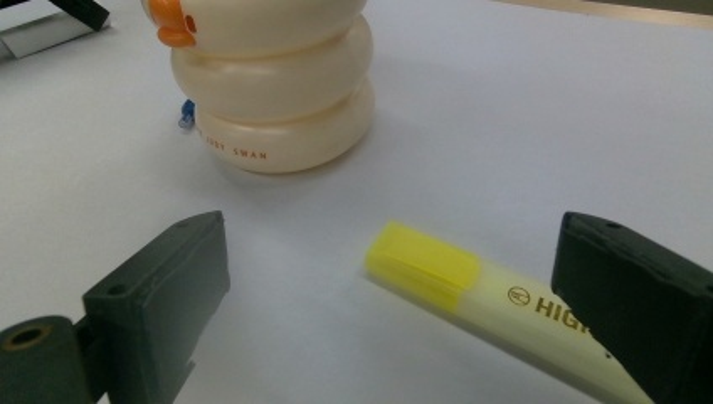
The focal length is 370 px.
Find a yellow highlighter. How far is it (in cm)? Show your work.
Pixel: (470, 295)
Endpoints: (498, 347), (533, 282)
Apparent size = √((533 − 498)² + (347 − 282)²) = 74 px
True size ≈ 2.6 cm
Distance = focal length × true size ÷ apparent size = 370 × 2.6 ÷ 74 = 13.0 cm
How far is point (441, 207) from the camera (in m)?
0.176
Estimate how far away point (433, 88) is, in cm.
25.1
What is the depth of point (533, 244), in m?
0.158
